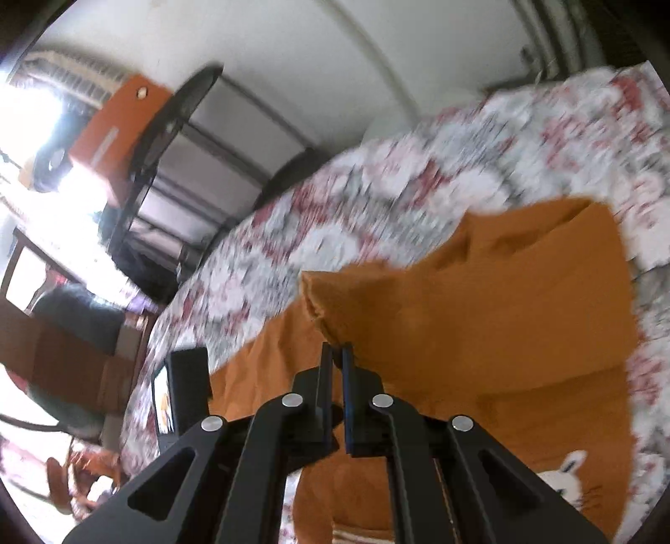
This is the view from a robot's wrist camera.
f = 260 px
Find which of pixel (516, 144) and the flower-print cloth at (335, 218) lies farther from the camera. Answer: the flower-print cloth at (335, 218)
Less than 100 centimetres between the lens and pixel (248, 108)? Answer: yes
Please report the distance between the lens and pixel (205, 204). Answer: 91.8 centimetres
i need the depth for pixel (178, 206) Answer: 90.5 centimetres
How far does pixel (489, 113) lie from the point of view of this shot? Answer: 21.1 centimetres
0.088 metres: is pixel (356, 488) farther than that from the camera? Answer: yes
